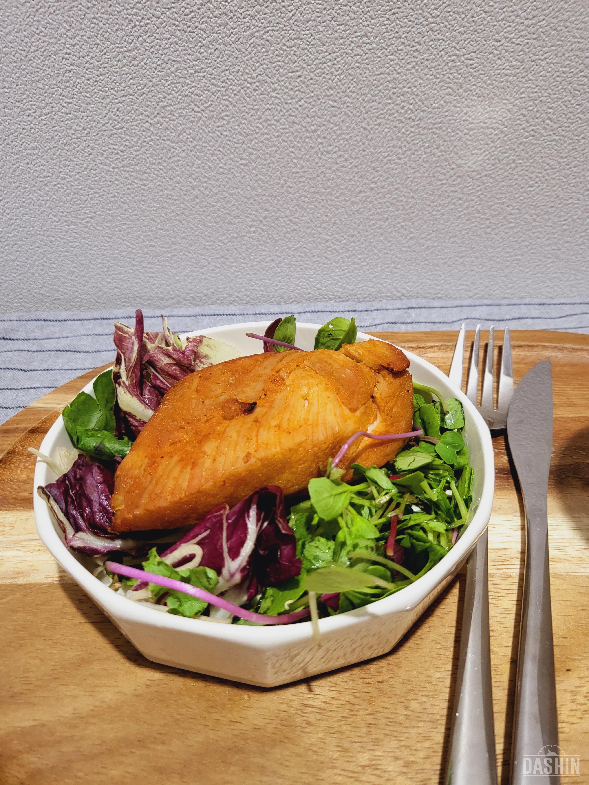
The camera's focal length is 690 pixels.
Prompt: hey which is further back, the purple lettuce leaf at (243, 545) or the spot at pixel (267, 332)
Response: the spot at pixel (267, 332)

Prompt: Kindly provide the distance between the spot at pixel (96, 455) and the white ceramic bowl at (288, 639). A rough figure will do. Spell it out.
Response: twelve centimetres

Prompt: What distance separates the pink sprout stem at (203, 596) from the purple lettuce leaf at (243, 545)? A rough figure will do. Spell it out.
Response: two centimetres

